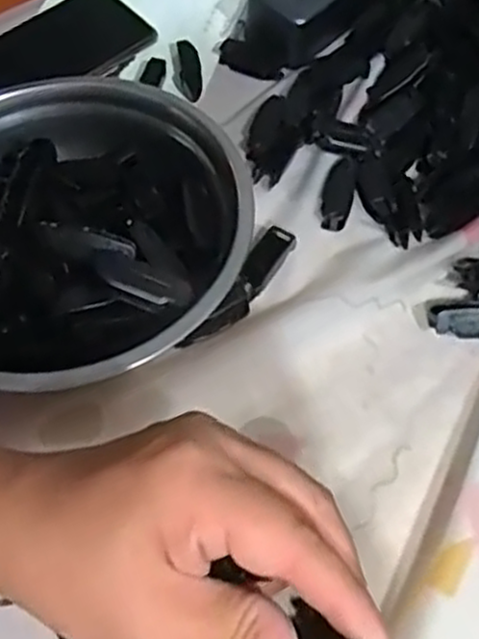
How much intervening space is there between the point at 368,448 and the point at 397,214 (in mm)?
143

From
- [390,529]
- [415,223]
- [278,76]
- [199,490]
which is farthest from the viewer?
[278,76]

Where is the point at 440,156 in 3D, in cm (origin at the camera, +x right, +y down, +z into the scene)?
(13.0, -10.6, 46.9)

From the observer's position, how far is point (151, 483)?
0.735ft

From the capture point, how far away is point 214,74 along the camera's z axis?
0.51 metres

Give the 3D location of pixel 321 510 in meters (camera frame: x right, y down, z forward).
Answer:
(0.025, 0.057, 0.242)

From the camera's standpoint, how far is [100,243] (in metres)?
0.39

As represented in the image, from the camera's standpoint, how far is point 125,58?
497mm

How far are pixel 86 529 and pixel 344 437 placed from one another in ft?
0.68

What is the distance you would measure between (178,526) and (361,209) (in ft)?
0.95

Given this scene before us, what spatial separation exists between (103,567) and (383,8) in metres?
0.43

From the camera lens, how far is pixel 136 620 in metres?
0.23

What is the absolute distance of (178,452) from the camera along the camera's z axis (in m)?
0.23

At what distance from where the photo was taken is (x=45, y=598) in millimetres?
236

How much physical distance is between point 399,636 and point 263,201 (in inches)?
9.64

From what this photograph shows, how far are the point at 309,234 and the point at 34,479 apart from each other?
25.8 cm

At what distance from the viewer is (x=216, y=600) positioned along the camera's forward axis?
0.763 ft

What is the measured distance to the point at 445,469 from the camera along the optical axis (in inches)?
15.77

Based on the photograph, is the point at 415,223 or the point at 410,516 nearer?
the point at 410,516

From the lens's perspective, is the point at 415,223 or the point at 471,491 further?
the point at 415,223

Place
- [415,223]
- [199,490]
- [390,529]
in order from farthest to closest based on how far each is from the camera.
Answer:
[415,223] > [390,529] > [199,490]

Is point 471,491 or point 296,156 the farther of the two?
point 296,156

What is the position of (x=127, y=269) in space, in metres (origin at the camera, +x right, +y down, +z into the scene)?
(-0.058, -0.026, 0.378)
